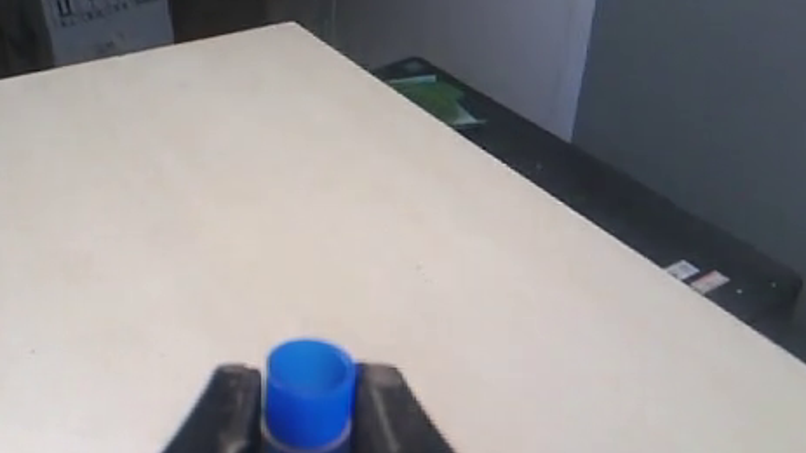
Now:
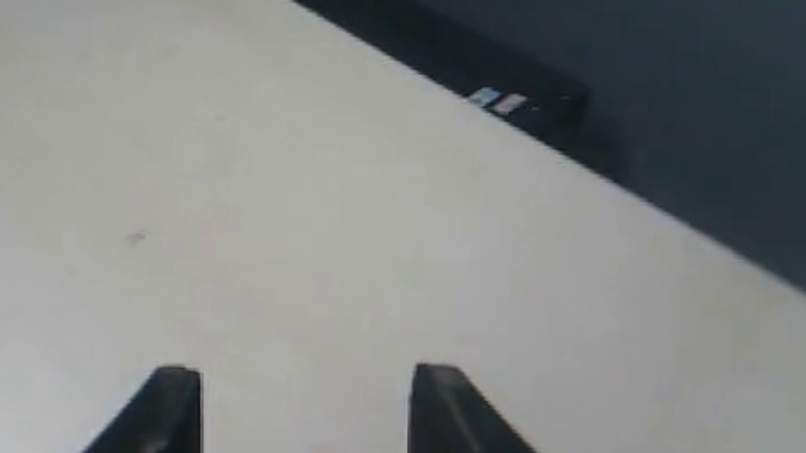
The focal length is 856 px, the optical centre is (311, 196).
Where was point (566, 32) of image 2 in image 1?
[779, 215]
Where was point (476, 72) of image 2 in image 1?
[674, 245]
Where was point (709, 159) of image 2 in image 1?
out of view
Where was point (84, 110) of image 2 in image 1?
[284, 249]
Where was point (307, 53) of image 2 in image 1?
[508, 216]
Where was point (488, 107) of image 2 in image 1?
[688, 283]
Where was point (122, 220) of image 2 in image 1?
hidden
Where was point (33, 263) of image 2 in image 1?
hidden
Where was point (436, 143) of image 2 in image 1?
[647, 333]
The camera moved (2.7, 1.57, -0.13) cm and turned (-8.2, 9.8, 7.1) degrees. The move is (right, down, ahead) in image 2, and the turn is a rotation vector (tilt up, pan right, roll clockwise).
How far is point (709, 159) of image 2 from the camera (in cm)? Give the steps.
In image 1: out of view, so can't triangulate
Estimated depth: about 75.1 cm
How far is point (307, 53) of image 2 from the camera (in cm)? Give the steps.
In image 1: (508, 216)
Lens distortion: small
With the camera's turn undone = (508, 216) rotated by (8.2, -9.8, -7.1) degrees = (353, 79)
Parallax in x = 353 - 307 = 46 px
Pixels from centre = 353 - 311 = 42 px
Depth = (focal length * move right - pixels from centre * move ahead) / parallax = (856 * 2.7 - 42 * (-0.13)) / 46 = (2311.2 - (-5.46)) / 46 = 2316.66 / 46 = 50.4 cm
